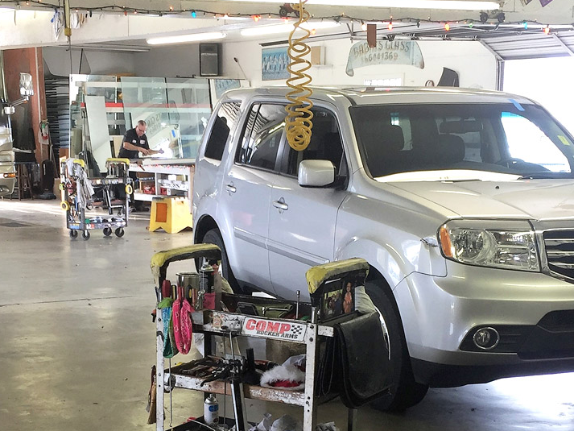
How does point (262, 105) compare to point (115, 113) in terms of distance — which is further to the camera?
point (115, 113)

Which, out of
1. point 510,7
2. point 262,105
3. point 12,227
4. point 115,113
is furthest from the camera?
point 115,113

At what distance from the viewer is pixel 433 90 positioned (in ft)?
17.3

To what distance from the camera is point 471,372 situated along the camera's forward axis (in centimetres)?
387

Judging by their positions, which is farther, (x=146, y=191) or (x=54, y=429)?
(x=146, y=191)

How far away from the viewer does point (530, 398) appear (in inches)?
185

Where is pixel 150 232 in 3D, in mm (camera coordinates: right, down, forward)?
(-1954, 241, 11799)

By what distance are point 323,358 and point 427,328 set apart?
2.58ft

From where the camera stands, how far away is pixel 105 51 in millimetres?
21097

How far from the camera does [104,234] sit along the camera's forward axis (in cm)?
1122

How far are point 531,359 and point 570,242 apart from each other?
0.57m

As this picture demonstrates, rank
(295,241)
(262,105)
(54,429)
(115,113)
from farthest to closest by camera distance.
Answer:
(115,113) > (262,105) > (295,241) > (54,429)

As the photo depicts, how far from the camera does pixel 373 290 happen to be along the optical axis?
4211mm

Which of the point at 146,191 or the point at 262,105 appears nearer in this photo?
the point at 262,105

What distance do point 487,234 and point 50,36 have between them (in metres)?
14.6

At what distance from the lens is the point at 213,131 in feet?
21.1

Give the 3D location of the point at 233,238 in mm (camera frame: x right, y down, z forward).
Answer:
(-373, 156, 5719)

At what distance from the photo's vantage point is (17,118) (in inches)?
747

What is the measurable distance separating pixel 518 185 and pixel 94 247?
6.89m

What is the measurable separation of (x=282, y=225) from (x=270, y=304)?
1.44m

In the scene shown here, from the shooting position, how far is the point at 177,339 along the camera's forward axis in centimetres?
326

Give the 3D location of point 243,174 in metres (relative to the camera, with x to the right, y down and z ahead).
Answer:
(-0.30, -0.28, 5.68)

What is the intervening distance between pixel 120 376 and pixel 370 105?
2215 millimetres
